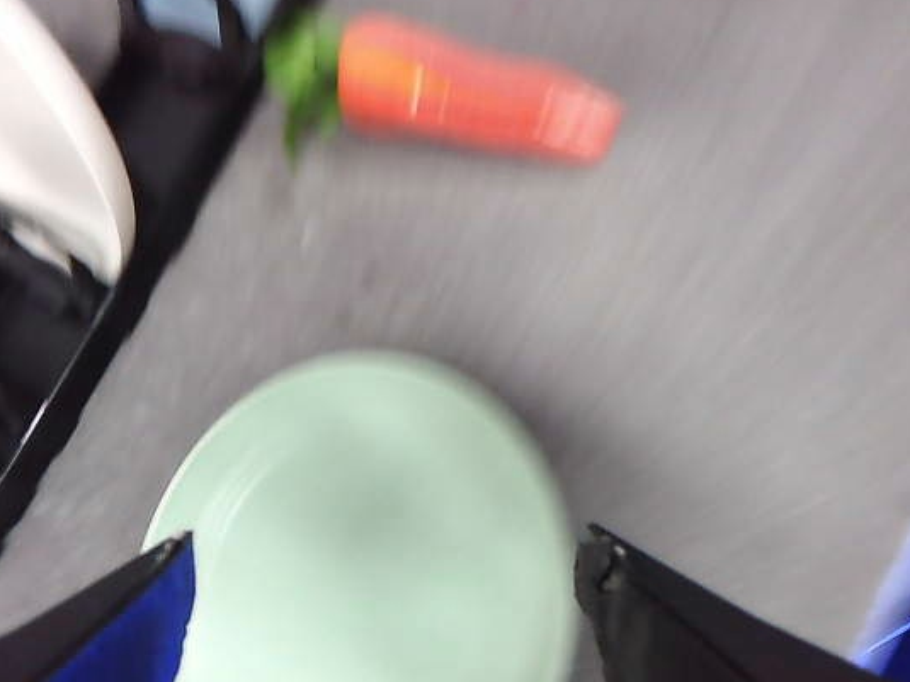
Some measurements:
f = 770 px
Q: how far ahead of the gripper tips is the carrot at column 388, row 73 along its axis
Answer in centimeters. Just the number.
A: 28.2
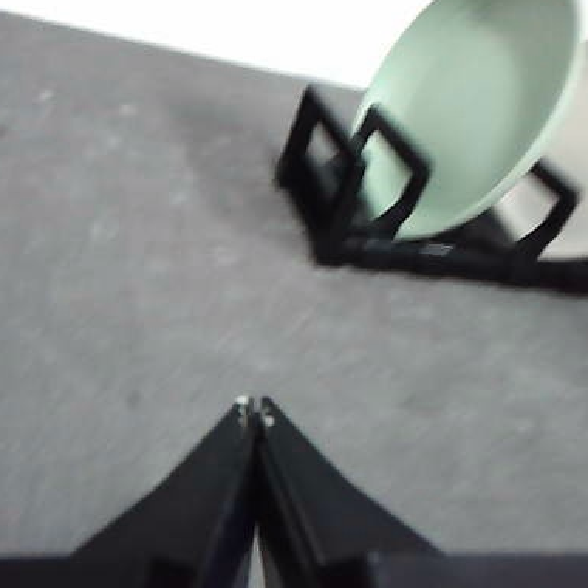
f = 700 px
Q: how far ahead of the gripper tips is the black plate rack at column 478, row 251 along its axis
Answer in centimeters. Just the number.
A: 36.3
